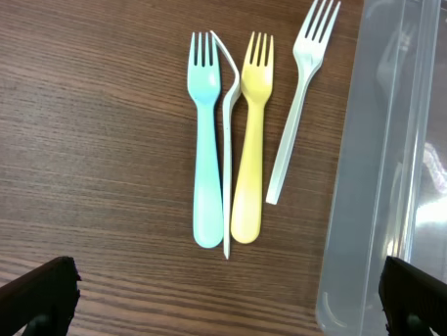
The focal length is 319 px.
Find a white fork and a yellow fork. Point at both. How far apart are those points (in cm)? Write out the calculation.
White fork: pixel (299, 91), depth ≈ 25.3 cm
Yellow fork: pixel (251, 139), depth ≈ 24.1 cm
Difference across the image ≈ 5.5 cm
Depth difference = 25.3 − 24.1 = 1.2 cm
Distance = √(difference across the image² + depth difference²) = √(5.5² + 1.2²) = 5.6 cm
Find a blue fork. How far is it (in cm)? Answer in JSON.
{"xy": [204, 151], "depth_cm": 23.4}
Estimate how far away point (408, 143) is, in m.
0.268
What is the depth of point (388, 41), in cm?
27.7
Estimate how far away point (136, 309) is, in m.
0.220
